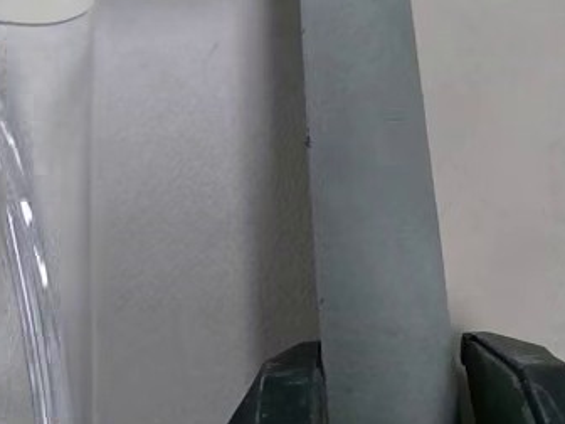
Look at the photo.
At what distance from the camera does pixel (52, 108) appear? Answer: roughly 13.6 cm
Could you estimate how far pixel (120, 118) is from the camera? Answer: roughly 12.8 cm
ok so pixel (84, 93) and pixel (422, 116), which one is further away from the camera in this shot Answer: pixel (84, 93)
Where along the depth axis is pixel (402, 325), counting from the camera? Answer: roughly 8.4 cm
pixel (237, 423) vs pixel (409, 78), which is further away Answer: pixel (409, 78)
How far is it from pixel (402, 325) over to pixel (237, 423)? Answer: roughly 2.4 cm
